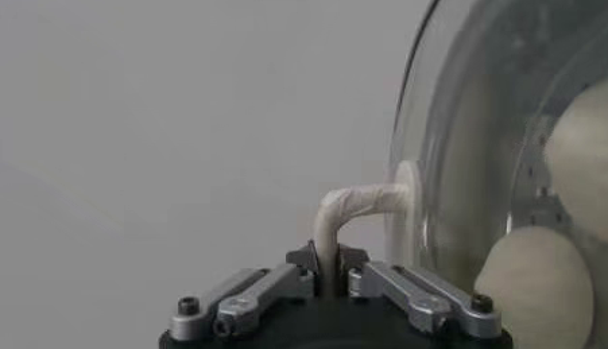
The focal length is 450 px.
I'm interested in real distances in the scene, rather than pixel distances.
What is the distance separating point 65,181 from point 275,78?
28.9 cm

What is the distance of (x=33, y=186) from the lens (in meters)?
0.538

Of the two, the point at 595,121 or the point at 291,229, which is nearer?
the point at 595,121

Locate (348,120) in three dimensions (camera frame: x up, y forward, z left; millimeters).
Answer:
(69, 566, -56)

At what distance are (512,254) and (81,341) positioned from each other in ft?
1.653

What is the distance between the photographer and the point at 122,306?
0.543 metres

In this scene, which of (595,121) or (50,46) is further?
(50,46)

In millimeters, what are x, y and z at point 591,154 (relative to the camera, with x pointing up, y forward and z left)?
(9, 190, -123)

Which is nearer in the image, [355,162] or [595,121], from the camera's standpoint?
[595,121]

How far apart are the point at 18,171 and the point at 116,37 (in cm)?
20.5

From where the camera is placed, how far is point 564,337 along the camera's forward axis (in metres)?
0.245

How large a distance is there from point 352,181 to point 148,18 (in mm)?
328

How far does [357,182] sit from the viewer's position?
565 millimetres

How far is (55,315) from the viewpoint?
1.768 ft

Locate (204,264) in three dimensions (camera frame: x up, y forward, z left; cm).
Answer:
(-11.1, 55.1, 12.3)

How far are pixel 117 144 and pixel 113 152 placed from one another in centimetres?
1.1

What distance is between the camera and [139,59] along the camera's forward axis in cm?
54.5

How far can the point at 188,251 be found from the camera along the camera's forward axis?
1.805ft

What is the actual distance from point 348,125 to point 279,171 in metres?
0.105

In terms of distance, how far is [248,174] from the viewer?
0.557 meters

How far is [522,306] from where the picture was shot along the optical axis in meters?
0.246
